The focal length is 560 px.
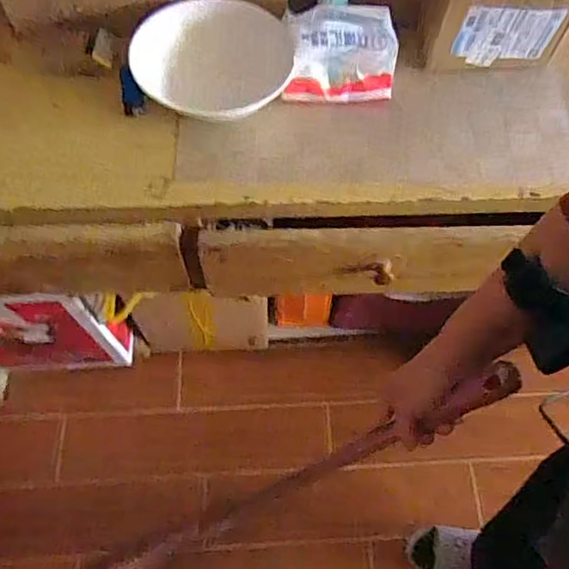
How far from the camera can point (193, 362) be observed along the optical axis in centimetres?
133.5

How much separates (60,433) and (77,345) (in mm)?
322

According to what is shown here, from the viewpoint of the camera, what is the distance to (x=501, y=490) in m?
1.208

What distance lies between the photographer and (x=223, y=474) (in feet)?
4.116

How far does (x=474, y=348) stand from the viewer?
1.575ft

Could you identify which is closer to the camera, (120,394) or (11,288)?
(11,288)

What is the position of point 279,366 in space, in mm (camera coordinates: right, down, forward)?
(-8, 201, 1351)

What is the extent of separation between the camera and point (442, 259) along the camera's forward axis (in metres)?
0.717

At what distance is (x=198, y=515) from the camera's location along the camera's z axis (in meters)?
1.196

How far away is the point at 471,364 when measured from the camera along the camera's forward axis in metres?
0.491

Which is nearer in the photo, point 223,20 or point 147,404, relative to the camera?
point 223,20

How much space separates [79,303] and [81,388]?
17.85 inches

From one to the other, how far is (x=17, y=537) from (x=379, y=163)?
106.0 cm

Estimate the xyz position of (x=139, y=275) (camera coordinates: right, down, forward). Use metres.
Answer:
(-0.194, -0.010, 0.772)

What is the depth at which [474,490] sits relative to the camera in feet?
4.029

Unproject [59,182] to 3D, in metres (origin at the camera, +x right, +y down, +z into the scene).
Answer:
(-0.260, -0.117, 0.675)

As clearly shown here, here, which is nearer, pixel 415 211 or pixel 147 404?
pixel 415 211

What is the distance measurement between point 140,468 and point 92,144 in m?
0.803

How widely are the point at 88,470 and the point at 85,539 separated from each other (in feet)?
0.478

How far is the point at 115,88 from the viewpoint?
74.6 cm

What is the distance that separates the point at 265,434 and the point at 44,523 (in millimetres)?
502

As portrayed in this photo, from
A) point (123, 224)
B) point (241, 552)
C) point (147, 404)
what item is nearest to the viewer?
point (123, 224)

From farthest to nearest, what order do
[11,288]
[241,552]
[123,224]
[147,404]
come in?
[147,404] > [241,552] > [11,288] > [123,224]
